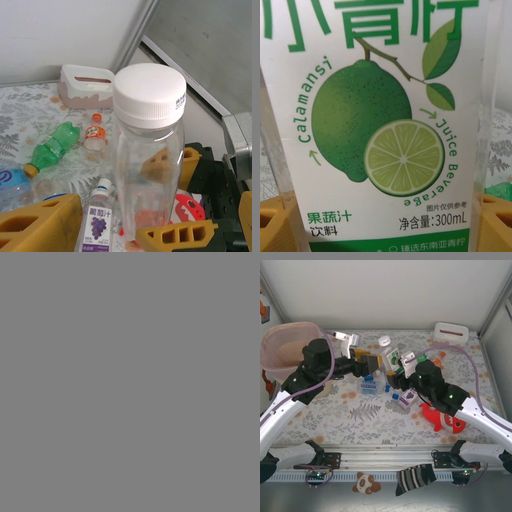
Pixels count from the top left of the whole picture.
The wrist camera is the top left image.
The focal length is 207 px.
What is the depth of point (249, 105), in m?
0.72
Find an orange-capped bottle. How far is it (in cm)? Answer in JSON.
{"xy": [95, 134], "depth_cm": 56.3}
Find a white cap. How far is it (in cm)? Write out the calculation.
Position in the image: (149, 92)
Endpoints: (113, 96), (185, 96)
Apparent size = 185 - 113 = 72 px
Real size ~ 3.7 cm
Distance = focal length * real size / apparent size = 207 * 3.7 / 72 = 10.6 cm
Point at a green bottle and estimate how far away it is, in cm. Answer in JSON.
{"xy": [53, 147], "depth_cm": 47.5}
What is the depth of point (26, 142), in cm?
50.8
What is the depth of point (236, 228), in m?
0.15
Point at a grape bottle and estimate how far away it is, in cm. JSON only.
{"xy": [98, 220], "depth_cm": 42.9}
